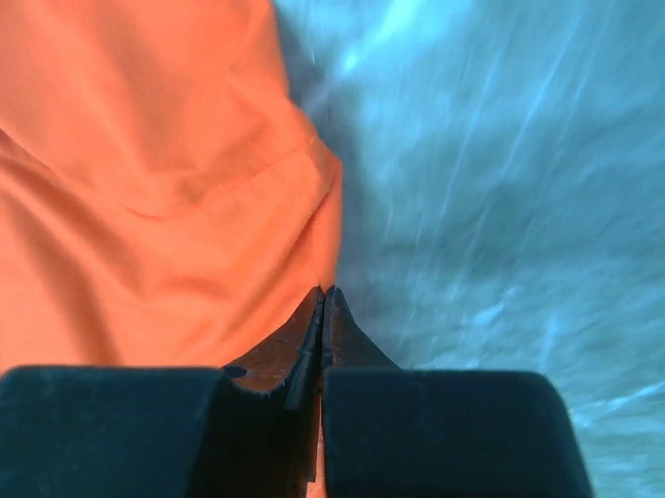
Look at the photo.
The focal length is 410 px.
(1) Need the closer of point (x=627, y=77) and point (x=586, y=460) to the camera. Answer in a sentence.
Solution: Of point (x=586, y=460) and point (x=627, y=77), the one nearer the lens is point (x=627, y=77).
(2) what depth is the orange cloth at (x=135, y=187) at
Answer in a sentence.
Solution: Looking through the camera, the orange cloth at (x=135, y=187) is about 16.3 cm away.
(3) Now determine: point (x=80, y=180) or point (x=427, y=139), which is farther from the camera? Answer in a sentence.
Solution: Of the pair point (x=80, y=180) and point (x=427, y=139), the one farther out is point (x=80, y=180).
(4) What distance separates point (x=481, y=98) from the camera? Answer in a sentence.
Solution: From where the picture was taken, point (x=481, y=98) is about 13.5 cm away.
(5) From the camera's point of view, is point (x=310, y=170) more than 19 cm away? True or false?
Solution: false
